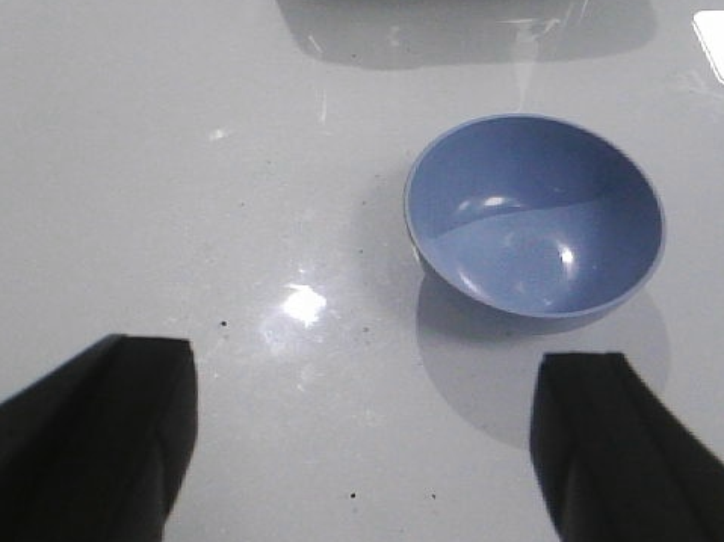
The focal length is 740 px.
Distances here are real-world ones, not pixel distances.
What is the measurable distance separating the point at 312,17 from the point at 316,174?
159 millimetres

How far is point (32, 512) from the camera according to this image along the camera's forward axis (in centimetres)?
8.1

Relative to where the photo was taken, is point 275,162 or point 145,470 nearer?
point 145,470

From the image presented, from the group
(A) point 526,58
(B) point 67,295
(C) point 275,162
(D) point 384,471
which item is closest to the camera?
(D) point 384,471

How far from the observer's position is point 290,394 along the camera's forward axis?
388 mm

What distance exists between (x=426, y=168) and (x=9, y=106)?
0.30 metres

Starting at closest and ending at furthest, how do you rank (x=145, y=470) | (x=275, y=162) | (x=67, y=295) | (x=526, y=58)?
(x=145, y=470) < (x=67, y=295) < (x=275, y=162) < (x=526, y=58)

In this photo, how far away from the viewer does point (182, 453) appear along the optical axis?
108 millimetres

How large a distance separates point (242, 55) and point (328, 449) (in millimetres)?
302

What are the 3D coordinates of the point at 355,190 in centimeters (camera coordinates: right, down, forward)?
(-0.4, -5.0, 46.3)

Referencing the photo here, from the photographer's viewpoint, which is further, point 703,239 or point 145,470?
point 703,239

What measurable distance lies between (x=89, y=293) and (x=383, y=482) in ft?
0.64

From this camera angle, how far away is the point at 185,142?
1.598ft

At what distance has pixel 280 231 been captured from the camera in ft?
1.46

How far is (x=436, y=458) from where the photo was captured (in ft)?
1.21

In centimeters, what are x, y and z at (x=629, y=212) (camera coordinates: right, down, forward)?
(14.6, -3.2, 40.2)

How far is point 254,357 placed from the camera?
1.313 ft

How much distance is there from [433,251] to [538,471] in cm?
31.4

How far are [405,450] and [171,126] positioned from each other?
0.27 m

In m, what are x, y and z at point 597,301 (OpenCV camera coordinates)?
(0.124, 0.016, 0.389)

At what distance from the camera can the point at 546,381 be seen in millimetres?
104

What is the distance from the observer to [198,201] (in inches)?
18.09

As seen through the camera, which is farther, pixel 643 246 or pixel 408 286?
pixel 408 286
